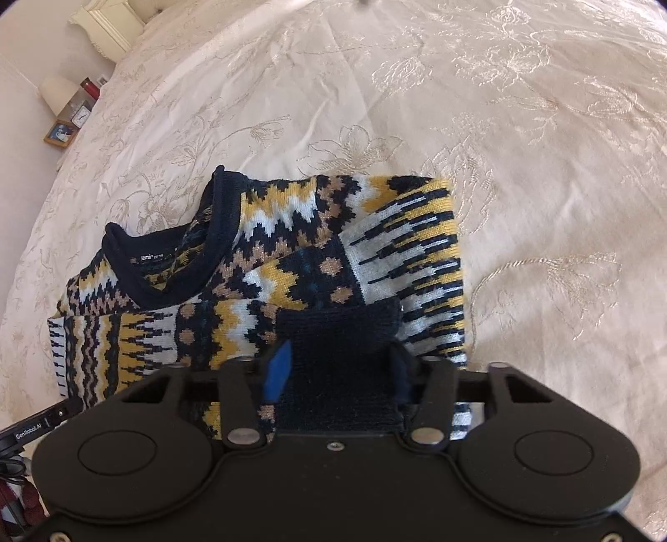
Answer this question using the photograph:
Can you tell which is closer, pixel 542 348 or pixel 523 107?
pixel 542 348

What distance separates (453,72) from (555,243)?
159mm

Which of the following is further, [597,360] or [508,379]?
[597,360]

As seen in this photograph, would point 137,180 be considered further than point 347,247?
Yes

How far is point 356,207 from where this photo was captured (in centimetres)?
18.1

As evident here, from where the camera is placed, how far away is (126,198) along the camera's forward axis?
0.946ft

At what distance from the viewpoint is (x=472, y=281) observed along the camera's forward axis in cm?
14.5

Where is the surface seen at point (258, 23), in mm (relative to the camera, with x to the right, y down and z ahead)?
(-146, -465, 425)

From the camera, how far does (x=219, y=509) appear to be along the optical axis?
37mm

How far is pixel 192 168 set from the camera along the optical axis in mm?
268

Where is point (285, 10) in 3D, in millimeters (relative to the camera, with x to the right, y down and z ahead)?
(-95, -489, 414)

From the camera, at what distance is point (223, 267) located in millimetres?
207

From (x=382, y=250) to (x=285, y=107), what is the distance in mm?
182

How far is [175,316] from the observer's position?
0.632 feet

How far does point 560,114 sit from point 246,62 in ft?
1.255

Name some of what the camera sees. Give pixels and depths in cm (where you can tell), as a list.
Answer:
- folded-in navy ribbed cuff (338, 334): 14.5 cm
- cream embroidered bed cover (521, 125): 15.3 cm
- black bar (29, 430)

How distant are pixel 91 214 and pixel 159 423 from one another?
0.451 m

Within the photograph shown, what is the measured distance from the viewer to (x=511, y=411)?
60mm
